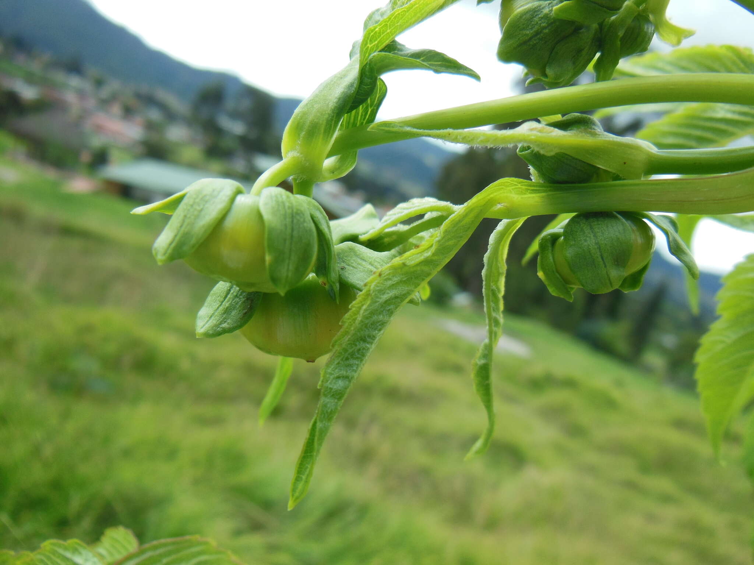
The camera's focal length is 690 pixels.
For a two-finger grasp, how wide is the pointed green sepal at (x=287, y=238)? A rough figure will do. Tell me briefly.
Probably around 1 cm.
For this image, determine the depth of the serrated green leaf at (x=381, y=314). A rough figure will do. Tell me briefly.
Roughly 13 cm from the viewpoint.
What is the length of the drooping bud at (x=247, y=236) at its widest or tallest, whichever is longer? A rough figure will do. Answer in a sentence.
I'd guess 4 cm.
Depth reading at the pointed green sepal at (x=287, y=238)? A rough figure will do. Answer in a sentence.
It's about 13 cm away.
